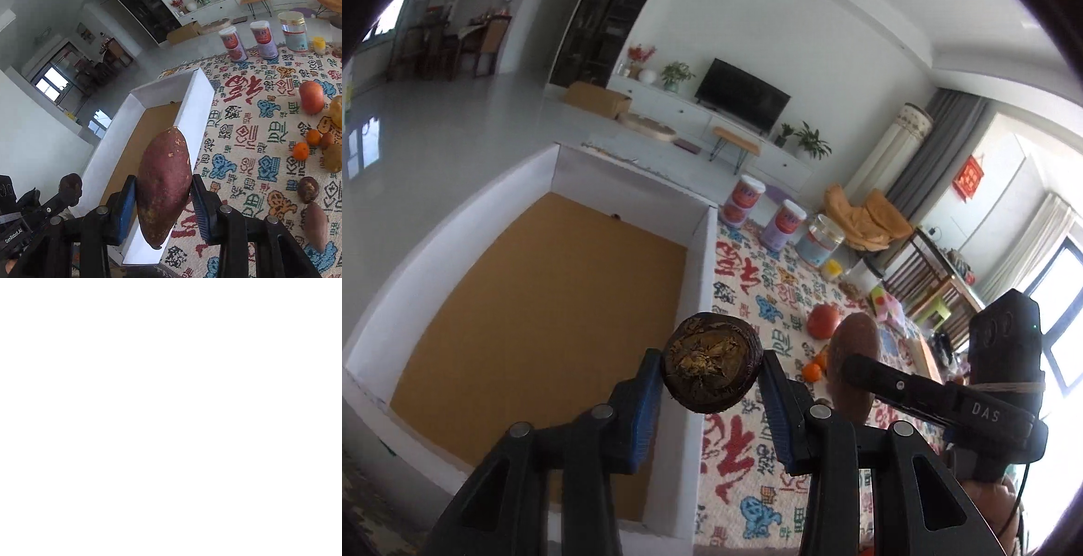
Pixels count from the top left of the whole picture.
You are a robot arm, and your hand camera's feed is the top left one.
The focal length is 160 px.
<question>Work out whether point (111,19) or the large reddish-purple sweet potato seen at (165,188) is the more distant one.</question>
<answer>Point (111,19).</answer>
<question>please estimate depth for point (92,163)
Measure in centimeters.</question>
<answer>~46.9 cm.</answer>
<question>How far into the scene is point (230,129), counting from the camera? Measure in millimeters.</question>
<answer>~365 mm.</answer>
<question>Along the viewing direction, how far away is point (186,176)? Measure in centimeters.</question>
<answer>~10.3 cm.</answer>
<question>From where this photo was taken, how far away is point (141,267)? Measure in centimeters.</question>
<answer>~26.7 cm.</answer>
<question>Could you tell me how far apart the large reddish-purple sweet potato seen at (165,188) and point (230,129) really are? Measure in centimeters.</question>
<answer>~31.1 cm.</answer>
